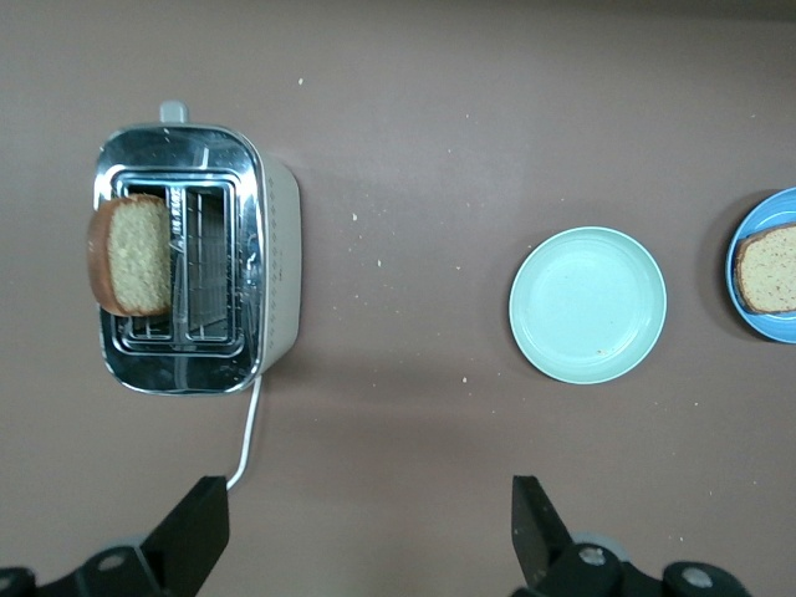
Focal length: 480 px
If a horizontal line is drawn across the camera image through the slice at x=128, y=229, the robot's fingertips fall below it.
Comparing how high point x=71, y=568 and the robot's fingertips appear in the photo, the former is lower.
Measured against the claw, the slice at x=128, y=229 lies left.
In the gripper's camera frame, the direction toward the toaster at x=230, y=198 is up.
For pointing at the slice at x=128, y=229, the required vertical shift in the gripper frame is up.
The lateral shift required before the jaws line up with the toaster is 6 in left.
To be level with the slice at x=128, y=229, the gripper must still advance 10 in.
